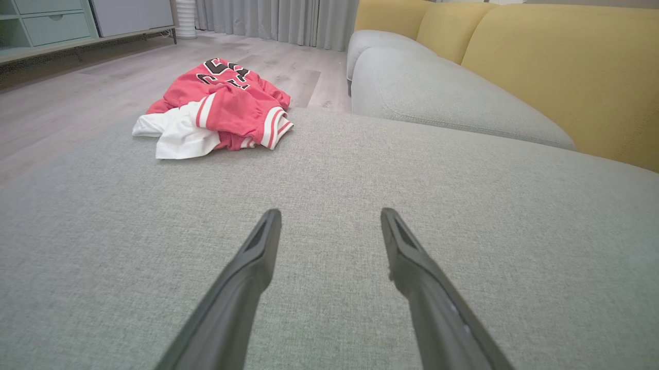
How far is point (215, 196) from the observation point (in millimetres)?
225

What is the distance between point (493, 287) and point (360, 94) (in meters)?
0.927

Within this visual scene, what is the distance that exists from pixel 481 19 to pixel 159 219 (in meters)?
1.832

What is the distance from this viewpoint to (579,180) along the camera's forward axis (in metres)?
0.332

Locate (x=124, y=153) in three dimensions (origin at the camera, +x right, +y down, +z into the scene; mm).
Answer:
(-226, -47, 270)

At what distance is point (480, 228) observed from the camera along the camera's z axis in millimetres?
231

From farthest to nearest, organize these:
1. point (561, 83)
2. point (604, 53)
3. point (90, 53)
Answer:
point (90, 53)
point (561, 83)
point (604, 53)

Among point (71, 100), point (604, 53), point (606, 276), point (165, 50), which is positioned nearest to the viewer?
point (606, 276)

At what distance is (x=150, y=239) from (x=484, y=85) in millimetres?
1060

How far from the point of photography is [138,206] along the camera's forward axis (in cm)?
20.9

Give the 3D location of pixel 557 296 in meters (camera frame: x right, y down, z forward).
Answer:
(0.178, 0.079, 0.188)

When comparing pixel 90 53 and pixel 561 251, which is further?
pixel 90 53

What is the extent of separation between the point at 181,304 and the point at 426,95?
720 millimetres

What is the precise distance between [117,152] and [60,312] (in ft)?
0.615

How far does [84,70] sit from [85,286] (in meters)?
2.185

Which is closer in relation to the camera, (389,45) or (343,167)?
(343,167)

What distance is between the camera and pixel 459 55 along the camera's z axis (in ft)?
4.998

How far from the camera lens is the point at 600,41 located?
2.180 ft

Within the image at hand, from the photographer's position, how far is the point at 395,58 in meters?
1.065

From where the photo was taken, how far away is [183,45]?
2.431m

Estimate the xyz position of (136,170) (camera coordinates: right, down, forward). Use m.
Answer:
(-0.192, -0.025, 0.245)

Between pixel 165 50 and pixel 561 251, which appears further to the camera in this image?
pixel 165 50

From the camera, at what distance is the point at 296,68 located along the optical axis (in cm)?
226.2
